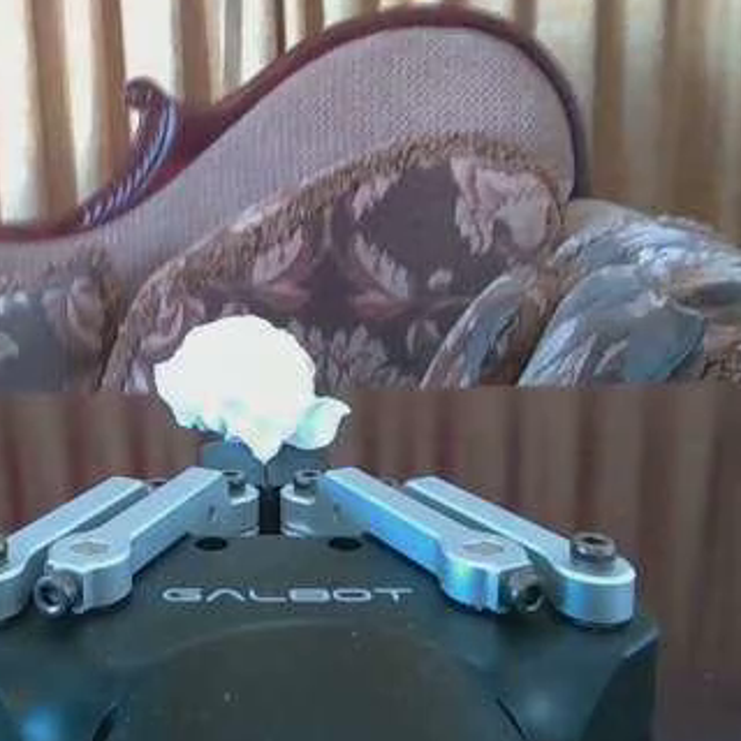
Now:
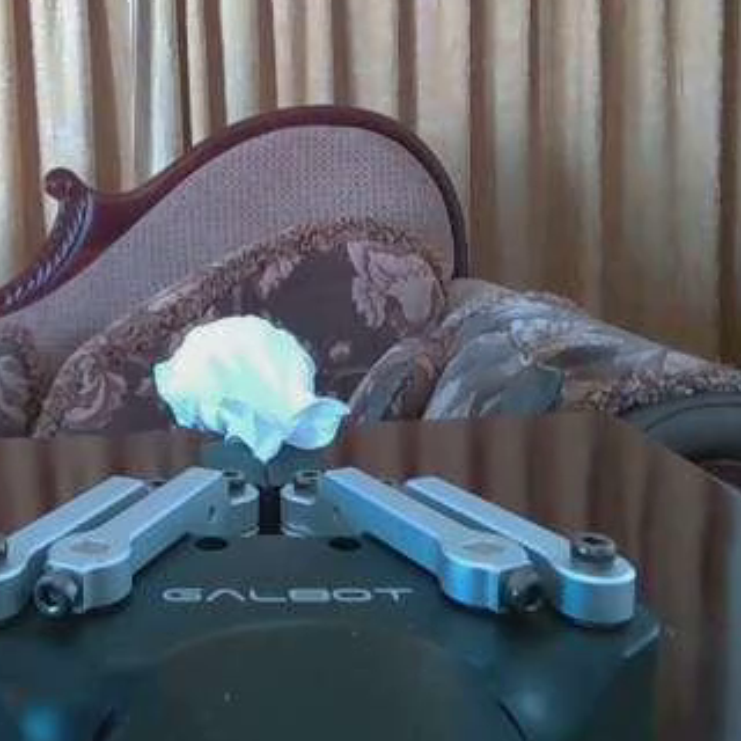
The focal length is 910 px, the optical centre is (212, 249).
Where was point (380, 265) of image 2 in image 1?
[489, 184]
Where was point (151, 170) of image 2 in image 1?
[242, 76]
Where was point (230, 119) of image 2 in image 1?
[327, 20]
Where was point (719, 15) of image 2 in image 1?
out of view
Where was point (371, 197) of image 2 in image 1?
[481, 108]
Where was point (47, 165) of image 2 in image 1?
[130, 73]
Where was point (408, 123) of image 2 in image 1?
[526, 24]
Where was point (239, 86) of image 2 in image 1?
out of view
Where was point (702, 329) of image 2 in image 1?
out of view
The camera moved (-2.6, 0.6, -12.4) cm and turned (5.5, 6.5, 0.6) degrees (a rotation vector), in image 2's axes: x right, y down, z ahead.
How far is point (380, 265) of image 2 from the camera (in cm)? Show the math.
Same point in image 1: (489, 184)
Lens distortion: small
Without the rotation = (489, 184) rotated by (-5.5, -6.5, -0.6) degrees = (379, 270)
Shift in y = 270 − 265 = 5 px, too small to triangulate
Estimated depth ≈ 157.2 cm
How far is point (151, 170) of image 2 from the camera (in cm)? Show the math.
Same point in image 1: (242, 76)
Lens distortion: small
Without the rotation = (242, 76) rotated by (-5.5, -6.5, -0.6) degrees = (137, 165)
Shift in x = 137 − 151 = -14 px
Pixels from centre = 137 − 212 = -75 px
Depth = (focal length × move right − pixels from centre × move ahead) ÷ shift = (910 × (-2.6) − (-75) × (-12.4)) ÷ (-14) = (-2366 − 930) ÷ (-14) = -3296 ÷ (-14) = 235.4 cm
